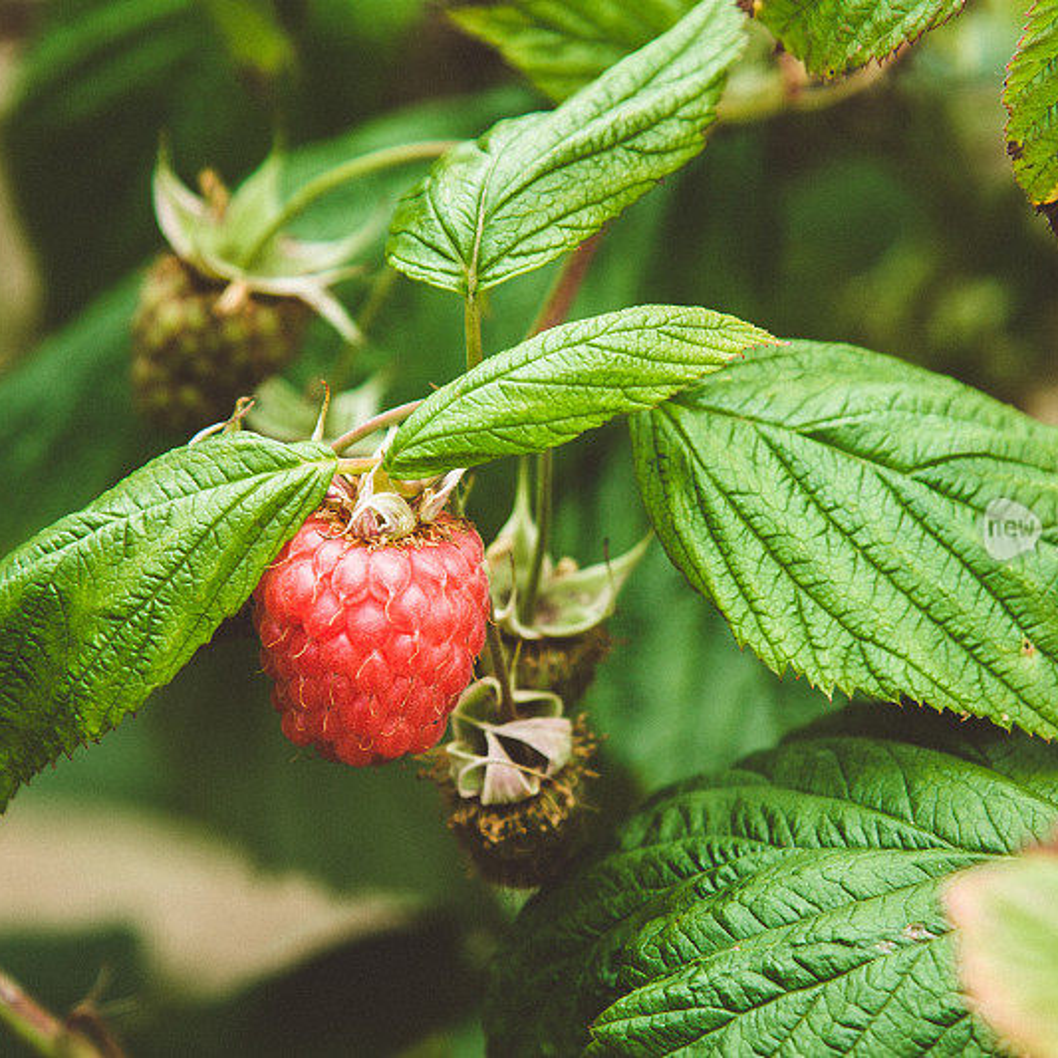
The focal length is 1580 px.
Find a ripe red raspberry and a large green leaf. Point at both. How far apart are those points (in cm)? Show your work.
Ripe red raspberry: pixel (372, 636), depth ~ 11.3 cm
Large green leaf: pixel (979, 562), depth ~ 12.9 cm
Difference in the image plane ~ 4.7 cm
Depth difference = 12.9 - 11.3 = 1.6 cm
Distance = sqrt(difference in the image plane**2 + depth difference**2) = sqrt(4.7**2 + 1.6**2) = 5.0 cm
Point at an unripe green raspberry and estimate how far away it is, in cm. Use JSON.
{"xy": [205, 346], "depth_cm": 16.0}
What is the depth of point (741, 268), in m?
0.198
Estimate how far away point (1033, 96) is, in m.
0.124
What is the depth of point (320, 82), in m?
0.215
